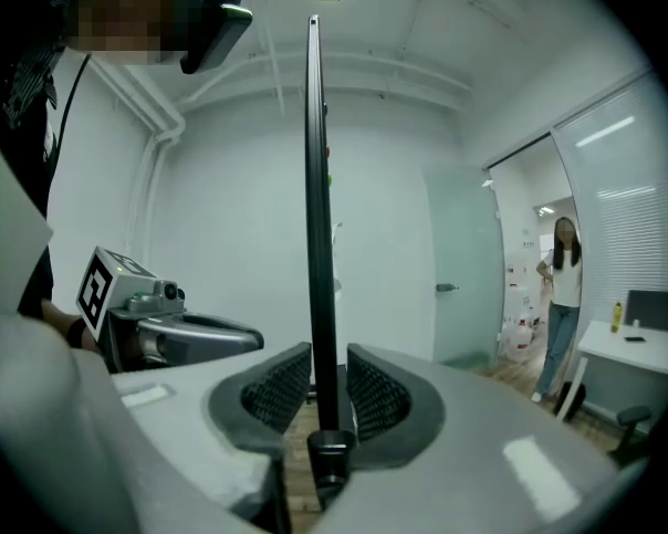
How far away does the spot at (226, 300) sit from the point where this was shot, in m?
around 1.43 metres

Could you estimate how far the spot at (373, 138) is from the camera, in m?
around 1.58 metres

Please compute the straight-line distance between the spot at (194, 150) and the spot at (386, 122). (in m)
around 2.34 metres

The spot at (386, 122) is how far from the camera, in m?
around 1.59 metres

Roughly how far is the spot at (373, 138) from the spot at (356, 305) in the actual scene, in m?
around 1.82 metres

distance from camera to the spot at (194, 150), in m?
around 1.35 metres

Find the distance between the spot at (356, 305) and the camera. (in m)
around 1.55 metres

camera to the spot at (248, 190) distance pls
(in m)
around 1.44 metres

